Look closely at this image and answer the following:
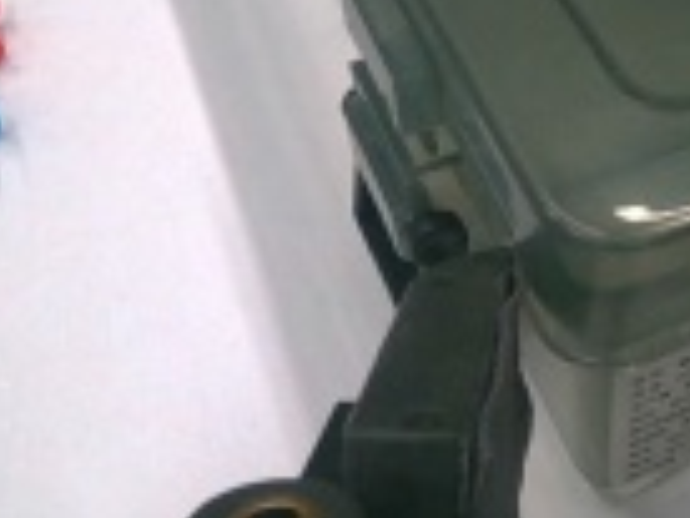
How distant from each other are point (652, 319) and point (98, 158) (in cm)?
10.6

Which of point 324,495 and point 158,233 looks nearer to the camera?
point 324,495

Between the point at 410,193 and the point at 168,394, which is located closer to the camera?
the point at 410,193

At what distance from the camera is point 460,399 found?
0.230 feet

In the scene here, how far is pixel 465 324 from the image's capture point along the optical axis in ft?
0.266

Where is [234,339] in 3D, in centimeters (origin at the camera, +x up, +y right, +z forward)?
(-1.1, -1.4, 15.0)

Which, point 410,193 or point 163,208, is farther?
point 163,208

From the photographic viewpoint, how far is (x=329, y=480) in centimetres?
7.4

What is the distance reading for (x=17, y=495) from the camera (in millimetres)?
141

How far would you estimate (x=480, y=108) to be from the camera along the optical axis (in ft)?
0.329

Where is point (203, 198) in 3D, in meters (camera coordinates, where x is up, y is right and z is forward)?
(0.009, -0.019, 0.167)

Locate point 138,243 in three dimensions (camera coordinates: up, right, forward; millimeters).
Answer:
(2, -28, 163)

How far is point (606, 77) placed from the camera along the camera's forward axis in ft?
0.327

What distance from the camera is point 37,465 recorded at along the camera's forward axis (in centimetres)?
14.3

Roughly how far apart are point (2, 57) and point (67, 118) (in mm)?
20

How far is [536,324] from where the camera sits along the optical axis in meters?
0.095

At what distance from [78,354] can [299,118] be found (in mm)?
49

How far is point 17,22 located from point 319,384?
0.094 m

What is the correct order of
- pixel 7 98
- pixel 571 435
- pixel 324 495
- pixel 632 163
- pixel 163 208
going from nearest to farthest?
1. pixel 324 495
2. pixel 632 163
3. pixel 571 435
4. pixel 163 208
5. pixel 7 98

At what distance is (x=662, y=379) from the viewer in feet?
0.346

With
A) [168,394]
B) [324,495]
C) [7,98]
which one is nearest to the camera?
[324,495]
